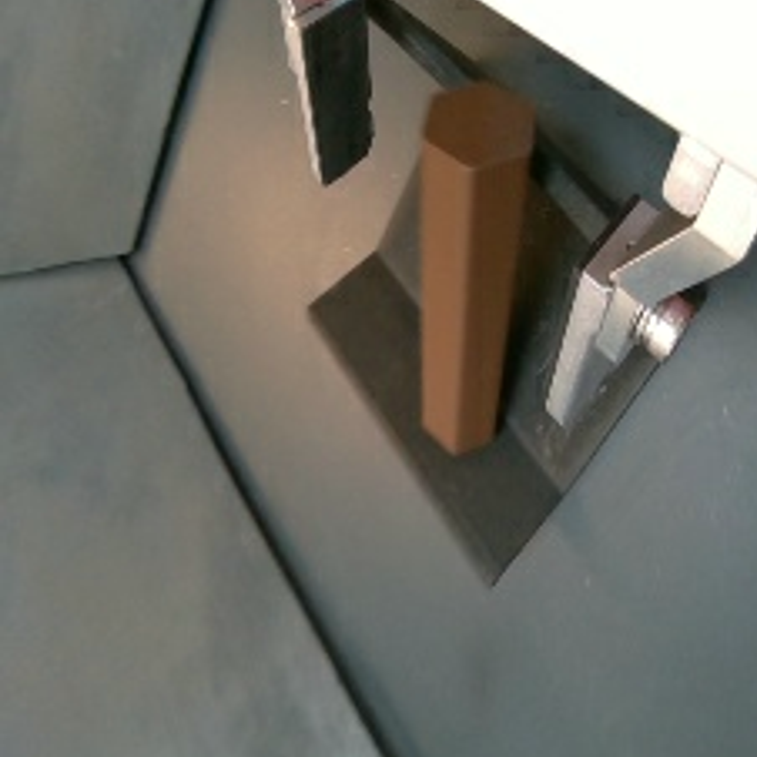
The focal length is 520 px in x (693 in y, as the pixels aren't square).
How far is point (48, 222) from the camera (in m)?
0.356
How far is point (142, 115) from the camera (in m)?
0.329
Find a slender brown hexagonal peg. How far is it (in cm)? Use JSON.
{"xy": [477, 139], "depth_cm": 13.6}
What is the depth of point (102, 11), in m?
0.304
